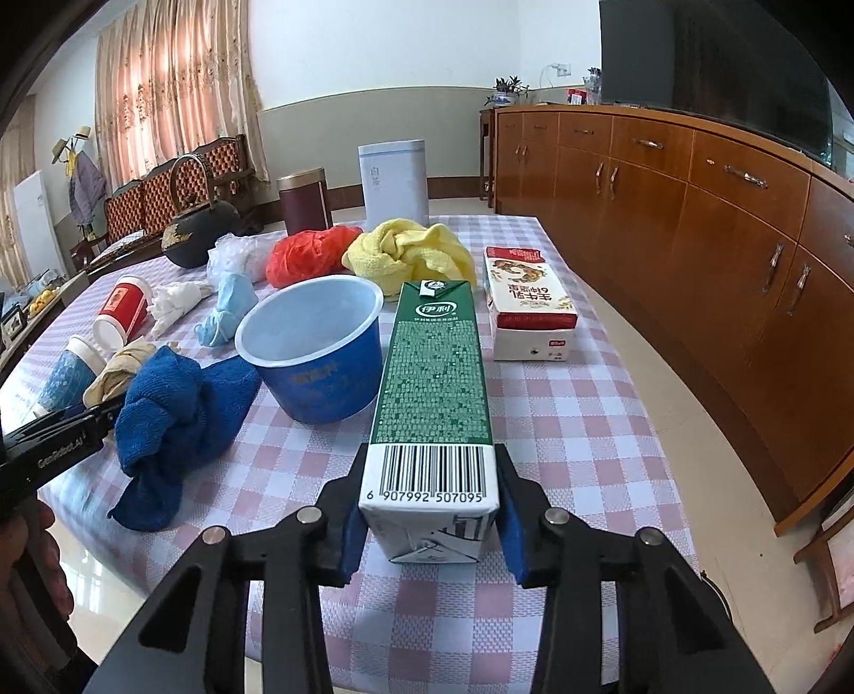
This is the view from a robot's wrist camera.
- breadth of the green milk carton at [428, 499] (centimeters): 3.6
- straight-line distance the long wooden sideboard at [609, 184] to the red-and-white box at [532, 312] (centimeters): 114.2
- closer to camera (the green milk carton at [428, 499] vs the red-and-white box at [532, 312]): green milk carton
